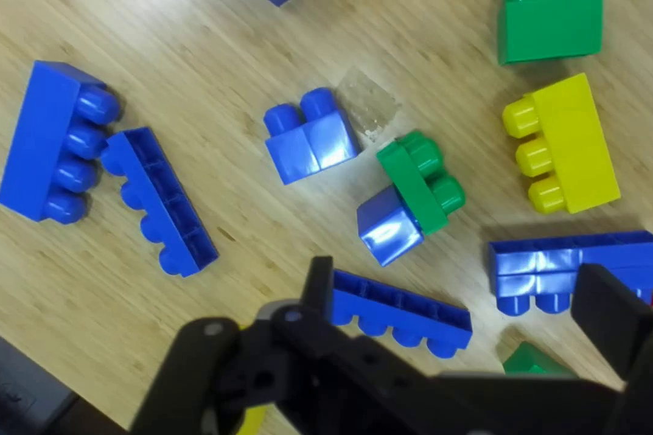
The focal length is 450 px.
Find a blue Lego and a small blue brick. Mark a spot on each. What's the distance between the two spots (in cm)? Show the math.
Blue Lego: at (69, 105), depth ~ 33.7 cm
Small blue brick: at (386, 306), depth ~ 37.2 cm
Difference in the image plane ~ 28.7 cm
Depth difference = 37.2 - 33.7 = 3.5 cm
Distance = sqrt(difference in the image plane**2 + depth difference**2) = sqrt(28.7**2 + 3.5**2) = 28.9 cm
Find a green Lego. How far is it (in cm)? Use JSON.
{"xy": [410, 157], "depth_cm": 30.3}
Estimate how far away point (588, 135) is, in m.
0.319
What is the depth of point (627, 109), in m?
0.343
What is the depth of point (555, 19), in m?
0.300
